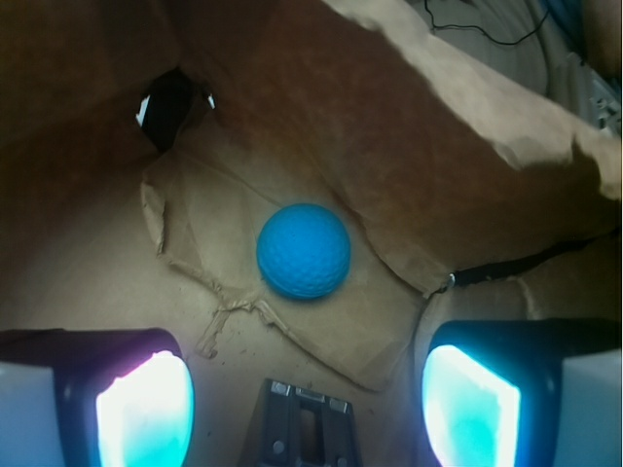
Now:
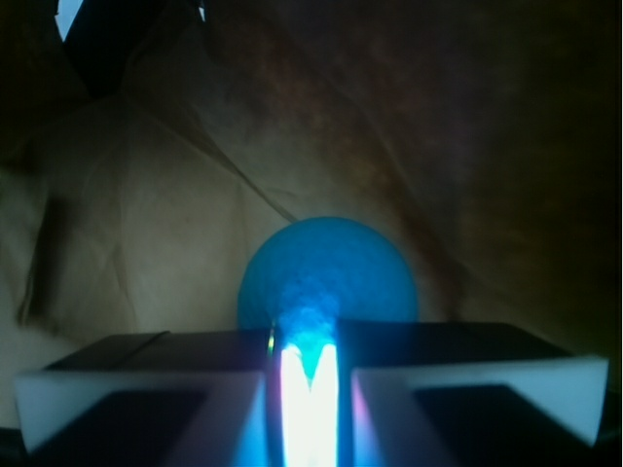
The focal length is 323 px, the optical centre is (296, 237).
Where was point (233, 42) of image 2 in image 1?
[229, 116]
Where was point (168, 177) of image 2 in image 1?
[206, 187]
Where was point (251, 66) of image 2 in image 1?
[240, 126]
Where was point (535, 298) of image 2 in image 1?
[396, 222]
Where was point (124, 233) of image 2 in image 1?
[190, 217]
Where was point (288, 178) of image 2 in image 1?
[268, 179]
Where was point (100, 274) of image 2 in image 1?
[183, 236]
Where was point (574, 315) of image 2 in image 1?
[416, 228]
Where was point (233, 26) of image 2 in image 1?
[228, 109]
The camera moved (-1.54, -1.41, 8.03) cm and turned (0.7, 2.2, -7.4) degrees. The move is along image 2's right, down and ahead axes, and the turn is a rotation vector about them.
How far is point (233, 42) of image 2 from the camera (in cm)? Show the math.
In image 1: (229, 116)
Lens distortion: too large to triangulate
Depth by eye ≈ 7.8 cm
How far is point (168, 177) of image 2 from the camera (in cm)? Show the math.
In image 1: (206, 187)
Lens distortion: small
Corrected for the turn = (206, 187) rotated by (-0.7, -2.2, 7.4) degrees = (200, 178)
Shift in x = 200 - 168 = 32 px
Pixels from centre = 200 - 296 = -96 px
Depth = (focal length × move right - pixels from centre × move ahead) / shift = (323 × (-1.54) - (-96) × 8.03) / 32 = (-497.42 - (-770.88)) / 32 = 273.46 / 32 = 8.5 cm
